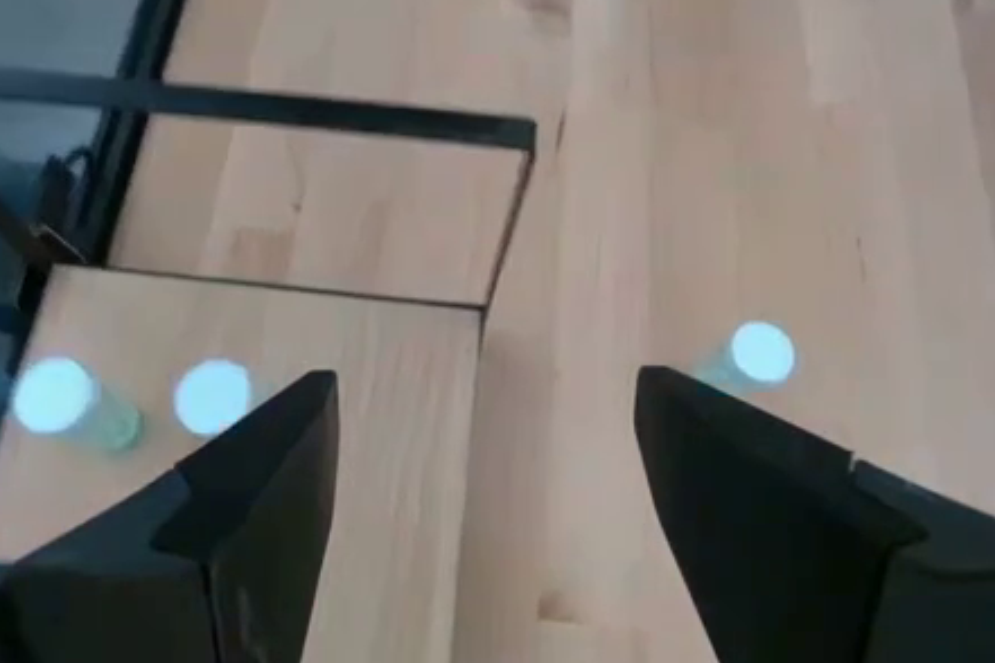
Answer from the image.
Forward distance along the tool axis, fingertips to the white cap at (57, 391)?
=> Approximately 12.6 centimetres
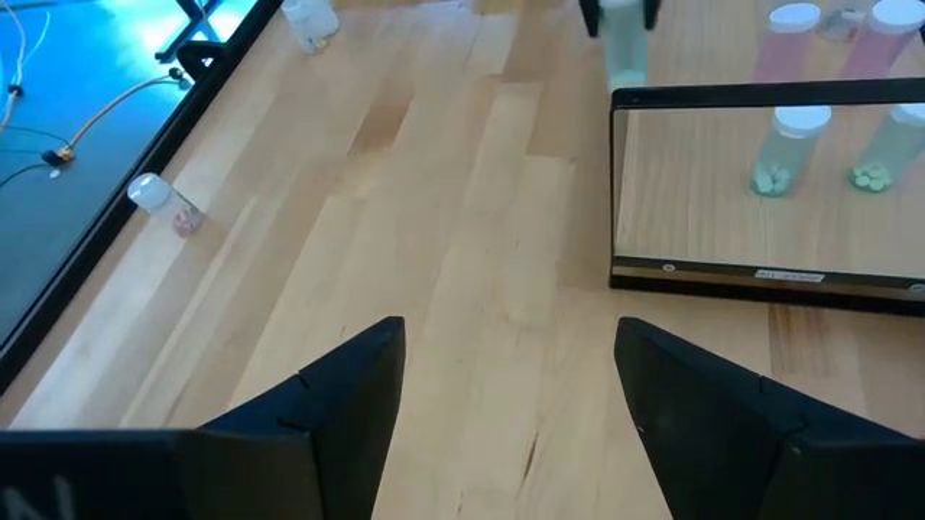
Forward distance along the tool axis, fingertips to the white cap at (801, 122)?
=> Approximately 16.9 centimetres
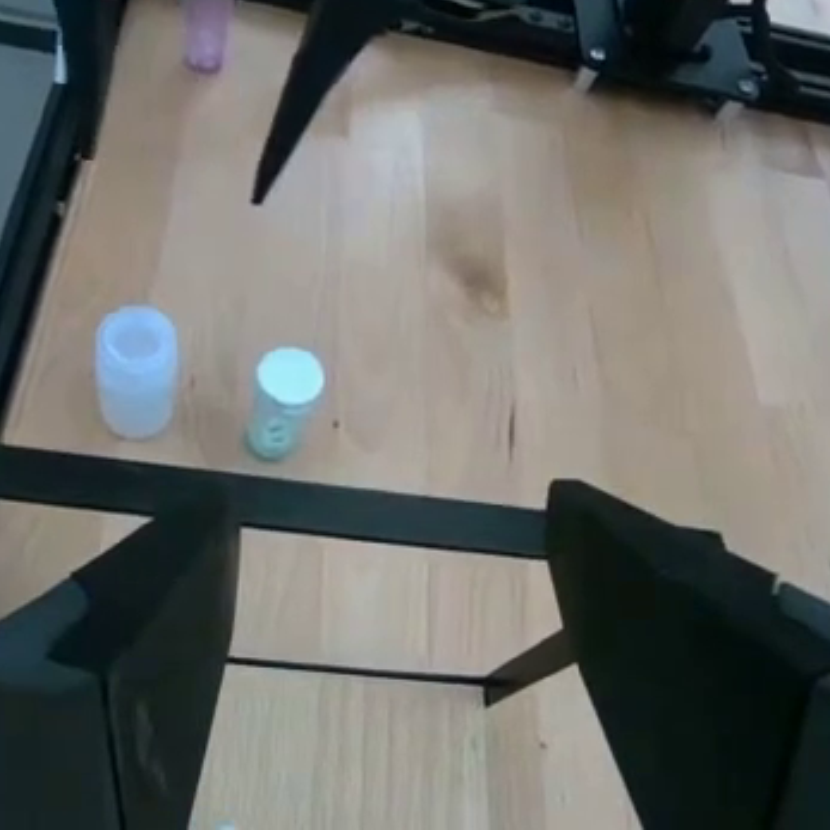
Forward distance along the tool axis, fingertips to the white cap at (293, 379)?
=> Approximately 19.2 centimetres
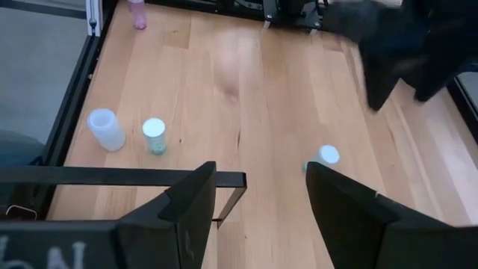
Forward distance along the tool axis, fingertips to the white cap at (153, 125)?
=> Approximately 18.5 centimetres
